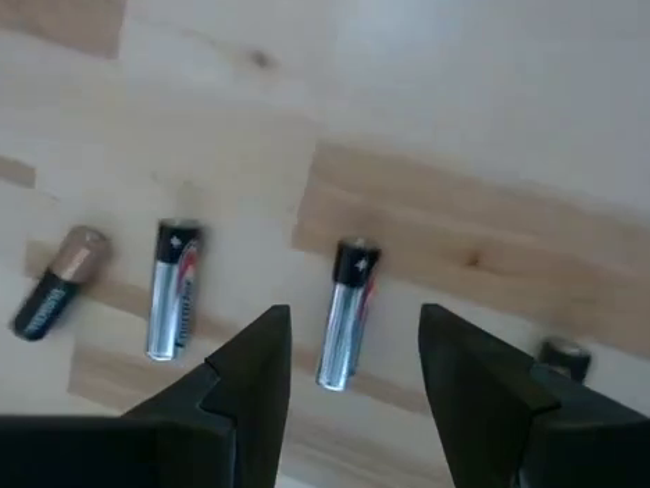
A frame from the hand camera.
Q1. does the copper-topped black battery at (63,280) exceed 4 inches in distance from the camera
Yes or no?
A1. Yes

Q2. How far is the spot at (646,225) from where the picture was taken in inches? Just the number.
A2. 5.4

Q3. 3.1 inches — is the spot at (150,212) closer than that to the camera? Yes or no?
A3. No

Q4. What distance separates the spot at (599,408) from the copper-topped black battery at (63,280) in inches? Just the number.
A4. 6.5

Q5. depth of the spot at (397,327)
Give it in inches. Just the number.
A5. 6.1

